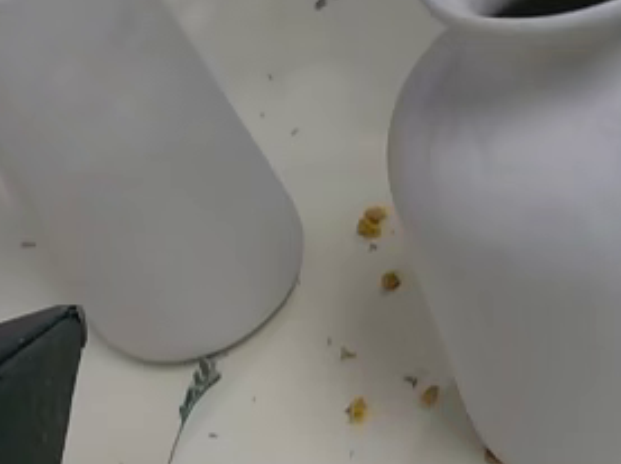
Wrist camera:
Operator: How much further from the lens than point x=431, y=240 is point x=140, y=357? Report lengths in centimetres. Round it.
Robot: 12 centimetres
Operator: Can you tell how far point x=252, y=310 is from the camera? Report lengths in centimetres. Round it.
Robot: 28 centimetres
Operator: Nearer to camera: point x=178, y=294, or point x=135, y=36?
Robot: point x=135, y=36
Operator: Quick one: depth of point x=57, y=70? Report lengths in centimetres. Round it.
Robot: 22 centimetres
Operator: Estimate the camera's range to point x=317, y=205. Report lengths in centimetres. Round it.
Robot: 32 centimetres
